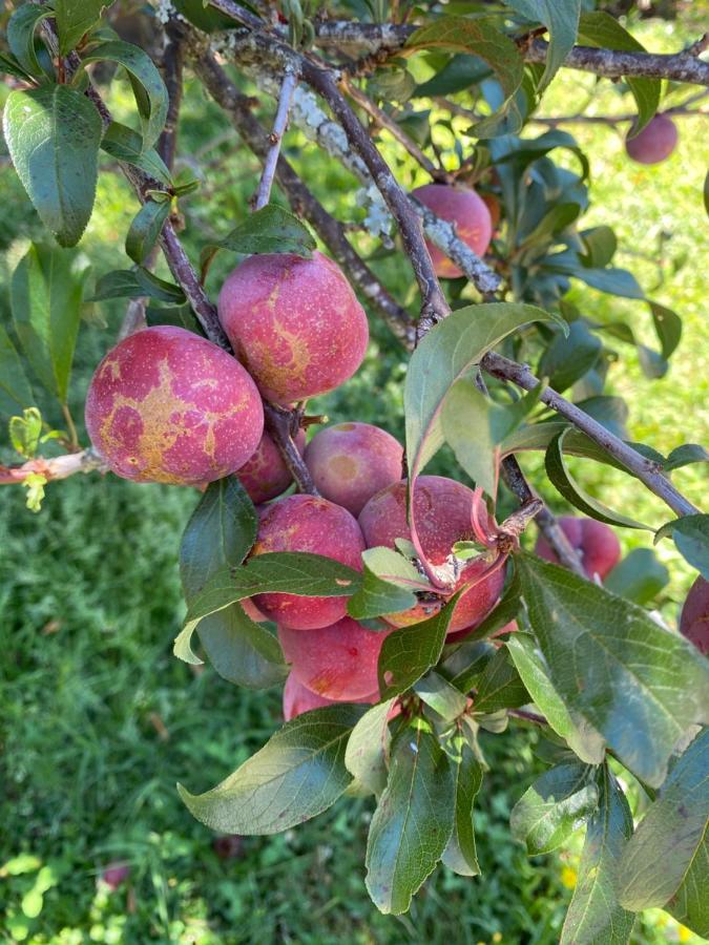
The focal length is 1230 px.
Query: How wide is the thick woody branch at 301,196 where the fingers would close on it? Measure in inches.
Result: 0.3 in
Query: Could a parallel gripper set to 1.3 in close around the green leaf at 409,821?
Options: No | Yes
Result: Yes
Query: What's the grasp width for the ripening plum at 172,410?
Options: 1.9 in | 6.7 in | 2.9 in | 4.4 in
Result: 1.9 in
